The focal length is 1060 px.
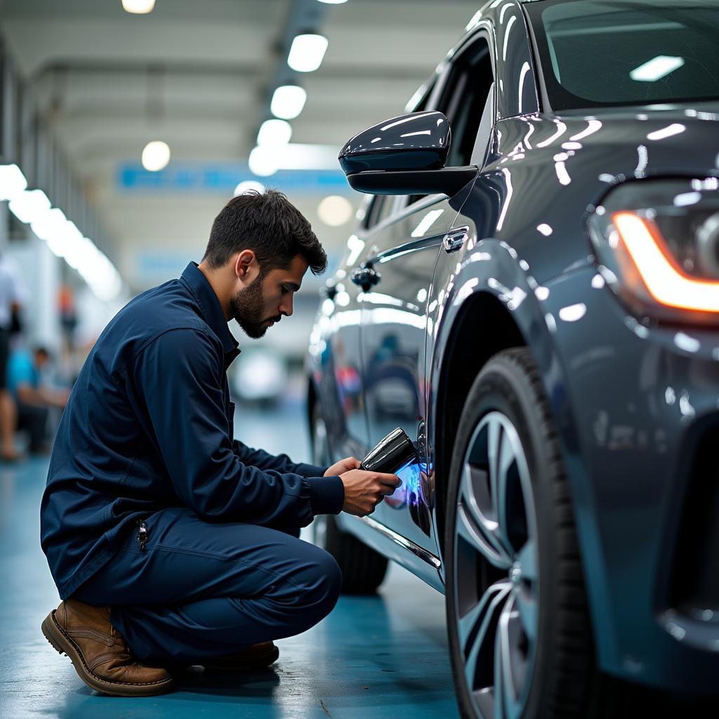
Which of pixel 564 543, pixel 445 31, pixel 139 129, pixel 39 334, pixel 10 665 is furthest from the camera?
pixel 39 334

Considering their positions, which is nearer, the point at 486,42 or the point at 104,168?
the point at 486,42

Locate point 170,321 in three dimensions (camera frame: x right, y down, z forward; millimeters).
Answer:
(-432, -88, 2430)

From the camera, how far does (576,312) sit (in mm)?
1471

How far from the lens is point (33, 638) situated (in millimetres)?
3076

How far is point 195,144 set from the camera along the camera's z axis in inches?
701

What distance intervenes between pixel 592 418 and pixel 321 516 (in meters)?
2.60

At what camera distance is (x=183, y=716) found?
2.27m

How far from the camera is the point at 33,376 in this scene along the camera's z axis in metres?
12.0

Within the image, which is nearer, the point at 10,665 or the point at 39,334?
the point at 10,665

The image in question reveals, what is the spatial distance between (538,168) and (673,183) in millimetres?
311

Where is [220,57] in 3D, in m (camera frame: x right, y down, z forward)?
(-1.58, -3.44, 12.09)

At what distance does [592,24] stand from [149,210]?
26669 millimetres

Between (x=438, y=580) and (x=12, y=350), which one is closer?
(x=438, y=580)

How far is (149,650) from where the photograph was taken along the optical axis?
2.49 metres

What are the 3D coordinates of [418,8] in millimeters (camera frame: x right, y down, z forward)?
(648, -3878, 11719)

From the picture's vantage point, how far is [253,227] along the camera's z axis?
263 centimetres

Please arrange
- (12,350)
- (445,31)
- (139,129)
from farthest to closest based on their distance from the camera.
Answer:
(139,129) → (445,31) → (12,350)

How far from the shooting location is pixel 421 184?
2174 mm

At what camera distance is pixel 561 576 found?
1.48 meters

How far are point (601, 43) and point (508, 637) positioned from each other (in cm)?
137

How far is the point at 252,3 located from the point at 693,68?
9.71 metres
